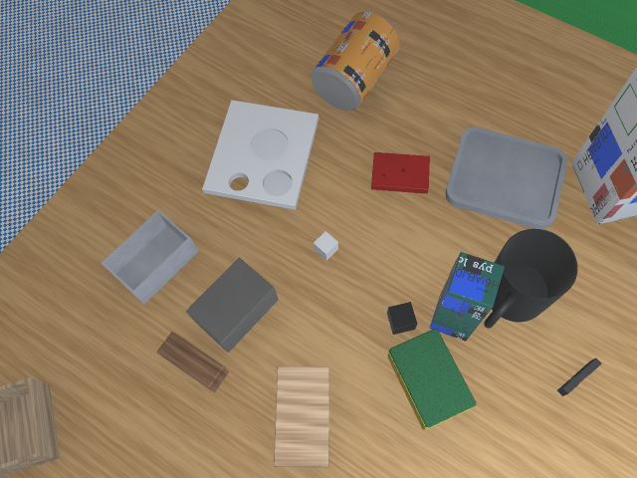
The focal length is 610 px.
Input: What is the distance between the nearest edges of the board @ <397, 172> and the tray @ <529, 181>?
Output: 0.022 m
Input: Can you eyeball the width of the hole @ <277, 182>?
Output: 0.037 m
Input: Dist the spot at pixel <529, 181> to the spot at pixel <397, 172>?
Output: 0.162 m
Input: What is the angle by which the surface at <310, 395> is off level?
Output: 0°
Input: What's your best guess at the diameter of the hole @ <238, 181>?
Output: 0.025 m
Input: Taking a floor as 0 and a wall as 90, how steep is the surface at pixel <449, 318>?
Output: 90°
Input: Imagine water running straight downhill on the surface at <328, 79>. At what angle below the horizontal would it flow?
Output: 89°
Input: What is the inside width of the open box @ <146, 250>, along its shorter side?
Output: 0.050 m
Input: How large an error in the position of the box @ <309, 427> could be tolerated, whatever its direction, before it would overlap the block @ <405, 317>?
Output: 0.081 m
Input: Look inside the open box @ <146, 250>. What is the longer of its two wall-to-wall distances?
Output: 0.083 m
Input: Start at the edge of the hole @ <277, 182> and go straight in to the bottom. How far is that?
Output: 0.008 m
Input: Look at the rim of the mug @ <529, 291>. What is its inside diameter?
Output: 0.073 m
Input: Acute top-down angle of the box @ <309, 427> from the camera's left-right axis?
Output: 89°
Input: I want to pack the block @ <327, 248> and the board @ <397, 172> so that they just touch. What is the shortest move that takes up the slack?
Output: 0.086 m
